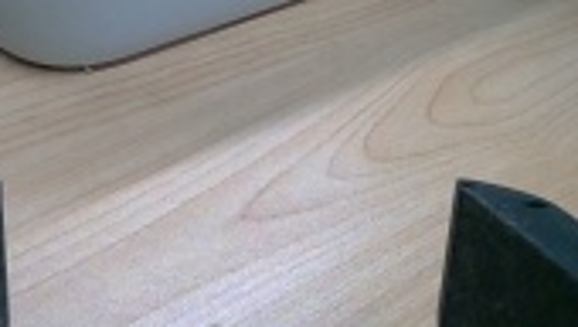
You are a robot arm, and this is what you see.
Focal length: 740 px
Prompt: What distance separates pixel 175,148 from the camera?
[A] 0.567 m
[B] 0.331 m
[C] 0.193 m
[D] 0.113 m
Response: C

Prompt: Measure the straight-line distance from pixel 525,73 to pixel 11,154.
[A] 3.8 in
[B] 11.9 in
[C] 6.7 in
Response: C

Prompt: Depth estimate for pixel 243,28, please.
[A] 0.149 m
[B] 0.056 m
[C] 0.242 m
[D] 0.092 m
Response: C

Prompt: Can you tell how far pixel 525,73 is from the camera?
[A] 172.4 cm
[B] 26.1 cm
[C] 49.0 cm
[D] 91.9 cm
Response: B

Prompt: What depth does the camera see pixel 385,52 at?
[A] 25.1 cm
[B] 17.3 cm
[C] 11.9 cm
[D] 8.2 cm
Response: A

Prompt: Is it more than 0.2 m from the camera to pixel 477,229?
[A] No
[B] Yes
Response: A

